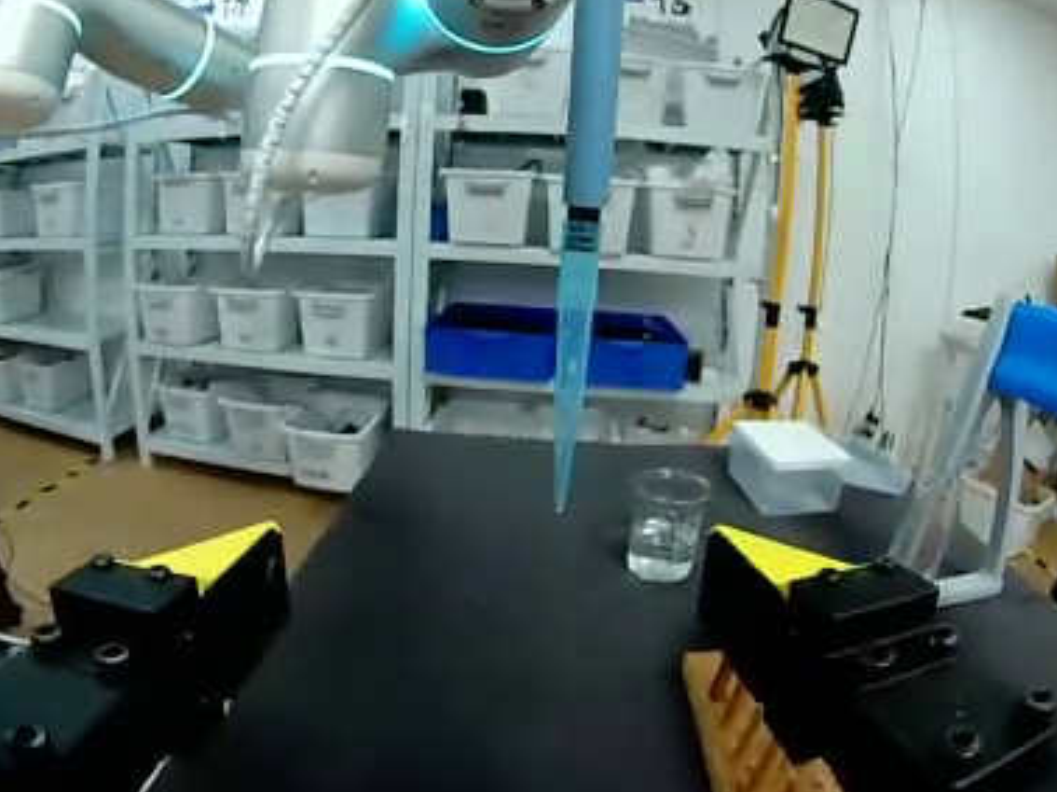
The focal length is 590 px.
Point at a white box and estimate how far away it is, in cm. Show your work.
Pixel: (490, 202)
Edge pixels: (450, 205), (528, 209)
Size in the image = √((528 − 450)² + (209 − 205)²) = 78 px
True size ≈ 24.4 cm
Distance = focal length × true size / size in the image = 590 × 24.4 / 78 = 184.6 cm
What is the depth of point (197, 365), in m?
2.385
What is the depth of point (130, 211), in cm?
196.4
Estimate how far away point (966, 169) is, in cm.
215.2
